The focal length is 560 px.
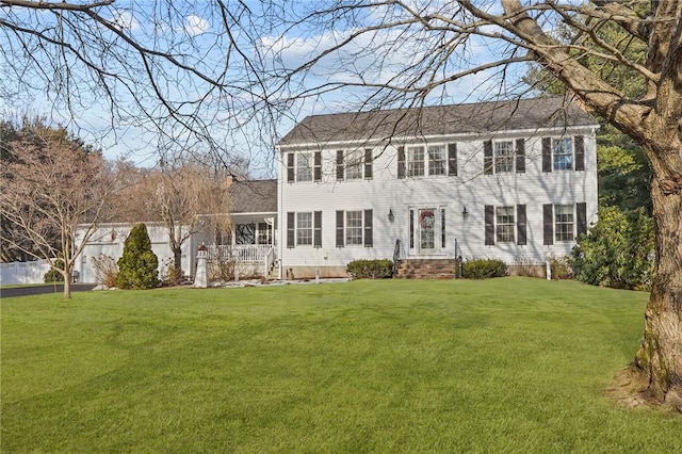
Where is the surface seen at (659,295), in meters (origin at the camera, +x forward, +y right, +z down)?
(5.42, 3.10, 0.67)

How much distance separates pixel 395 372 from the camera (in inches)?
257

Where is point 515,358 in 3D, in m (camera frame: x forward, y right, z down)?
(7.05, 2.21, 1.67)

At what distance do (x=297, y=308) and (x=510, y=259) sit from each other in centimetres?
1253

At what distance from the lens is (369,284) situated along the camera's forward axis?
17703mm

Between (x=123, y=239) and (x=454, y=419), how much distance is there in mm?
23779

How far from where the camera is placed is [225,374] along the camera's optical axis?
21.4 feet

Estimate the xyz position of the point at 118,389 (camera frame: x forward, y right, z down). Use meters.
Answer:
(5.95, -2.38, 1.74)

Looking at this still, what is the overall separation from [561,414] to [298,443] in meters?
2.46

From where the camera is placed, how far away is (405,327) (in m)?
8.83

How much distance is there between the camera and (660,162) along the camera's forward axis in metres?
5.30

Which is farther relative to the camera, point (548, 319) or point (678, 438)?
point (548, 319)

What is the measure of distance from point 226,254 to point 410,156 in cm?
881

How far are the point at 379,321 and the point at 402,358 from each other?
7.45ft

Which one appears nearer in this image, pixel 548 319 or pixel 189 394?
pixel 189 394

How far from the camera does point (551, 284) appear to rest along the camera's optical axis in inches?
678

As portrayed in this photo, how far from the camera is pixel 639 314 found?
35.0ft

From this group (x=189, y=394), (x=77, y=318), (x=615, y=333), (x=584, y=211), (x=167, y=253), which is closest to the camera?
(x=189, y=394)

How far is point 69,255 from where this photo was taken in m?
16.0

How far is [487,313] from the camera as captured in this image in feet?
34.3

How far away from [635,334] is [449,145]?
14.6m

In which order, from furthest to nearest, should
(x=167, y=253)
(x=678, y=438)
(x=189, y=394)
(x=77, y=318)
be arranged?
(x=167, y=253), (x=77, y=318), (x=189, y=394), (x=678, y=438)

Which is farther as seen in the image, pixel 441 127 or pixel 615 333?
pixel 441 127
